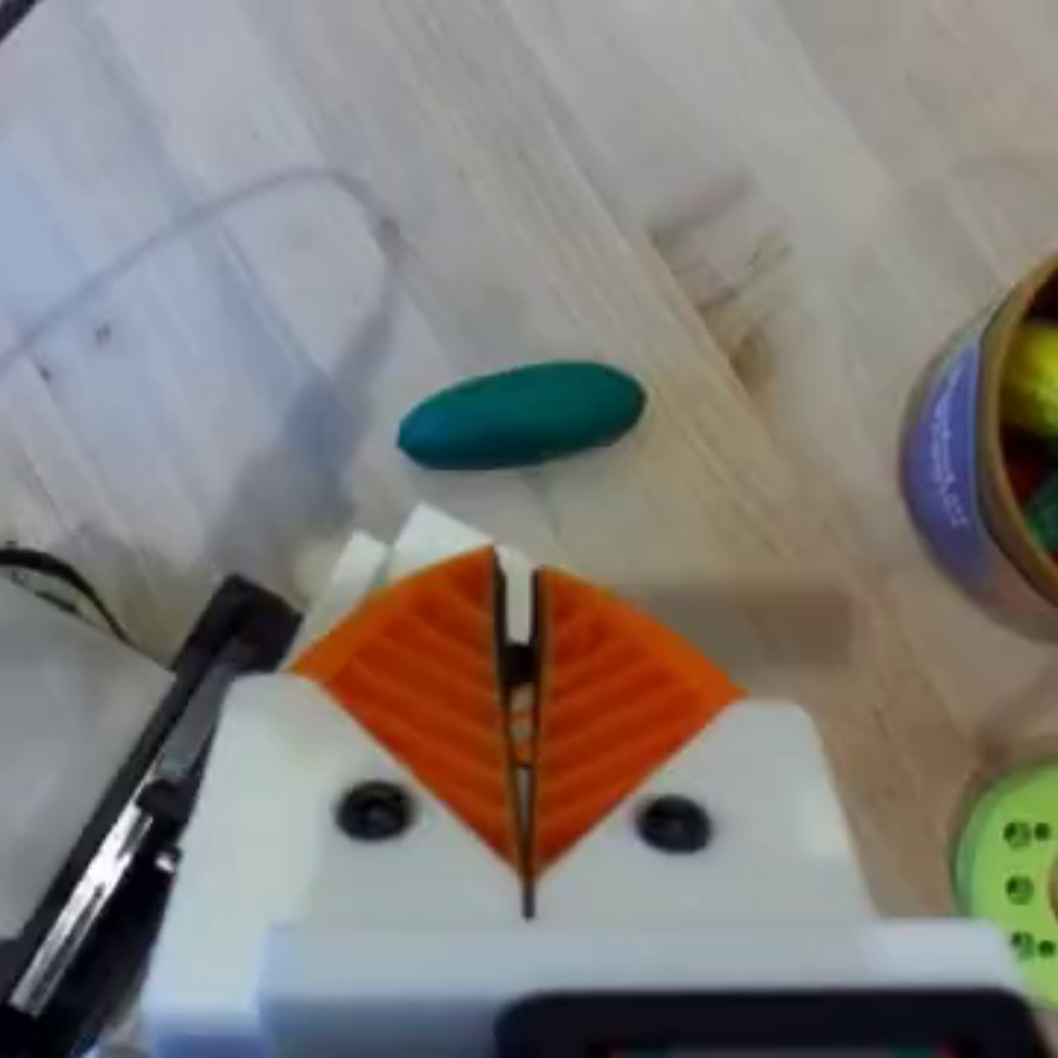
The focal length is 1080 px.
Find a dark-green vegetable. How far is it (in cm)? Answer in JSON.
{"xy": [524, 412], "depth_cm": 37.9}
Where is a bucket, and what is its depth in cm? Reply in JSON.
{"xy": [965, 465], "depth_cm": 33.1}
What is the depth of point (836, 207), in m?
0.416
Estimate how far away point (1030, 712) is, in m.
0.401
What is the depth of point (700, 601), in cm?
40.5
